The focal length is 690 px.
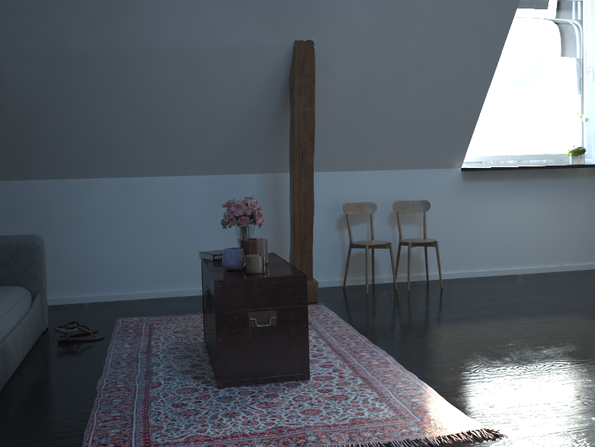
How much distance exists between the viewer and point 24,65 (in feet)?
14.9

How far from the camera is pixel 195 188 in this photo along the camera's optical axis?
545 cm

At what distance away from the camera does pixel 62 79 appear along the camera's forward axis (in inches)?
183

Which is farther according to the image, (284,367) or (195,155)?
(195,155)

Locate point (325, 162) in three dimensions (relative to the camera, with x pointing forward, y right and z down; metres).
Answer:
(5.58, 0.22, -0.50)

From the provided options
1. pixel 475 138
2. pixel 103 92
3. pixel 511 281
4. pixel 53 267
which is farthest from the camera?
pixel 475 138

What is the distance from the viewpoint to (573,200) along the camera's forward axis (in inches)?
241

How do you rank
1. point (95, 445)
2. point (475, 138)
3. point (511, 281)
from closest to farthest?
1. point (95, 445)
2. point (511, 281)
3. point (475, 138)

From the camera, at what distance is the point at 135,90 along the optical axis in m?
4.81

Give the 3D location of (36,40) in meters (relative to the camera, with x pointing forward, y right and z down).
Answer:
(4.43, -1.67, -1.17)

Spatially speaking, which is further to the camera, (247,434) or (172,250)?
(172,250)

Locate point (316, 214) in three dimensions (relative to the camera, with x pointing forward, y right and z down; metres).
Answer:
(5.66, 0.16, -0.08)

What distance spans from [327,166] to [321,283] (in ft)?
3.16

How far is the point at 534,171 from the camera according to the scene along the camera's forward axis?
6031 millimetres

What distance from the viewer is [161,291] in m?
5.45

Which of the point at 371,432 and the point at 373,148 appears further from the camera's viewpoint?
the point at 373,148

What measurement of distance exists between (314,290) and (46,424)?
257 centimetres

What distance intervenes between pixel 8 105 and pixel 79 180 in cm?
79

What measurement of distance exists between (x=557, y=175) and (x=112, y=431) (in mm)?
4741

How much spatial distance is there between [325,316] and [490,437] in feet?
7.04

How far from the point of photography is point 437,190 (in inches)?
231

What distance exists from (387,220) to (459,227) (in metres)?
0.65

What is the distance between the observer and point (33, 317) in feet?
13.2
